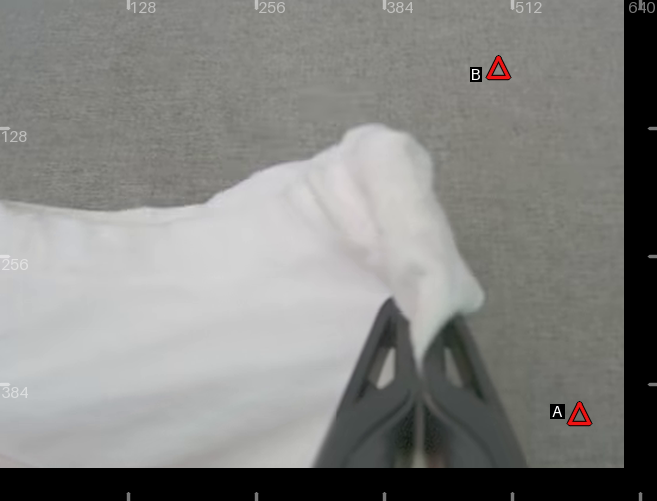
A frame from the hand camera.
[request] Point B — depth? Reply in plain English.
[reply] Around 264 mm.
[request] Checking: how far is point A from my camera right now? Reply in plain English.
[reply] That's 192 mm.
